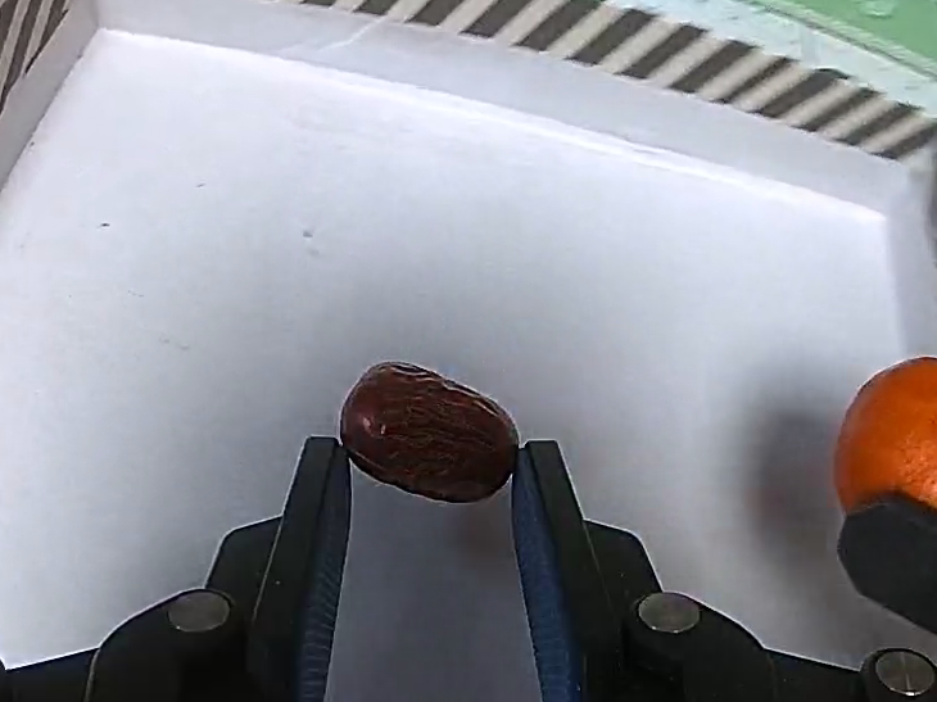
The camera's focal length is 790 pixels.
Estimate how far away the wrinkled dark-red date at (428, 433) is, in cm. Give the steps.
Actual size ≈ 1.8 cm
Edge pixels: (410, 490), (446, 379)
Apparent size = √((446 - 410)² + (490 - 379)²) = 117 px
Distance from the camera = focal length · actual size / apparent size = 790 · 1.8 / 117 = 12.2 cm
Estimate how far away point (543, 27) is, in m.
0.173
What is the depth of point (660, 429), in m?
0.156
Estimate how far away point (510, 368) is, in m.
0.160
